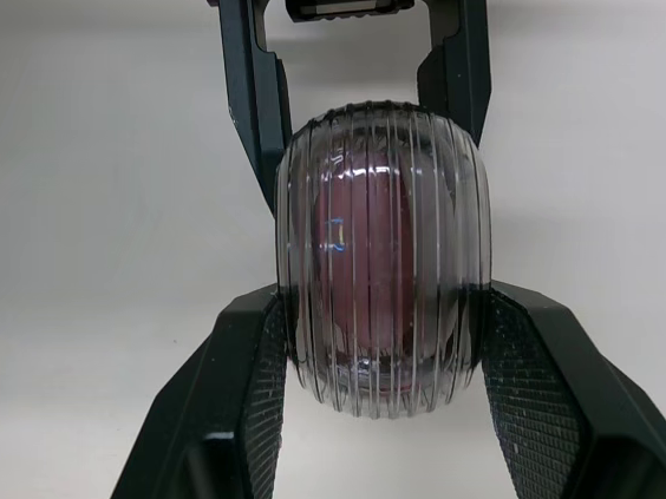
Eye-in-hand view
the spot at pixel [412, 179] depth:
8 centimeters
measured depth of the pink soap bar seen at [364, 262]:
8 centimeters
viewer distance to the spot at pixel [539, 316]:
7 centimeters
